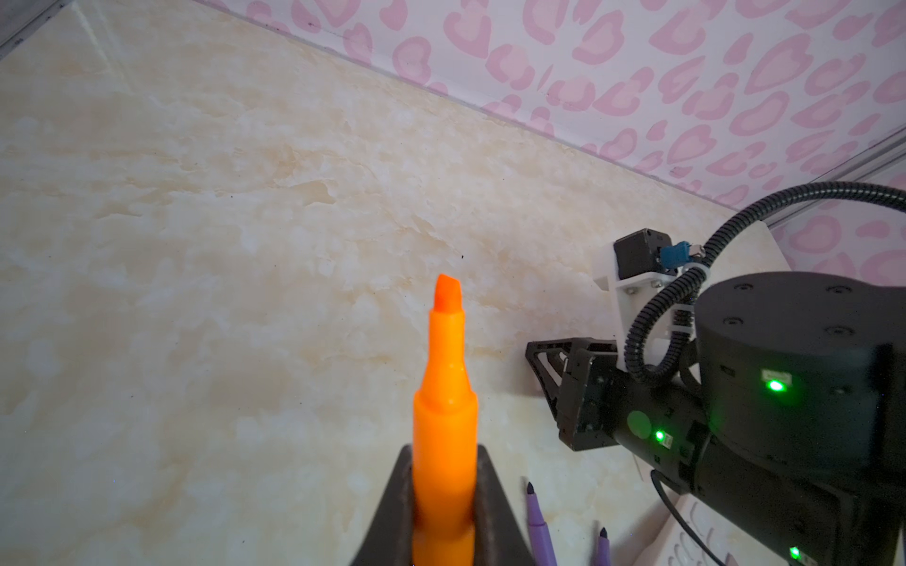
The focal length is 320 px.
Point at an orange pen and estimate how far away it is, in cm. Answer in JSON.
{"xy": [441, 502], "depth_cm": 7.1}
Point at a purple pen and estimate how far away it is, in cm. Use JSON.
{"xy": [539, 535], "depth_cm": 24.1}
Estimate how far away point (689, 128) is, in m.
0.534
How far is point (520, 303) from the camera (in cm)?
34.5
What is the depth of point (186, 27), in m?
0.355
